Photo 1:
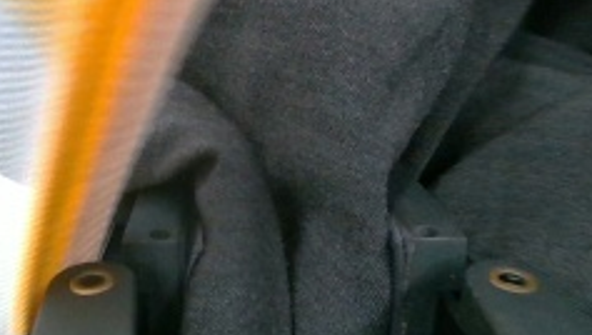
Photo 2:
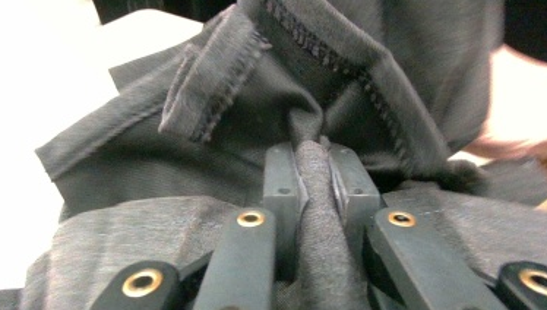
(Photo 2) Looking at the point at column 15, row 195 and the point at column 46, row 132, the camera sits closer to the point at column 15, row 195.
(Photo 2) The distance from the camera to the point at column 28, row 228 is 9.1 inches.
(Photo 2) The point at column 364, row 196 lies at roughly 3.2 inches from the camera.
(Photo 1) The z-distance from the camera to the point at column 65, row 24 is 3.0 inches.
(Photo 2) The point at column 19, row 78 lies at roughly 14.5 inches from the camera.
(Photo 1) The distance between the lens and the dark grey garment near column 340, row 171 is 3.7 inches.
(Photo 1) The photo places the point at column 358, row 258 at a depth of 3.5 inches.
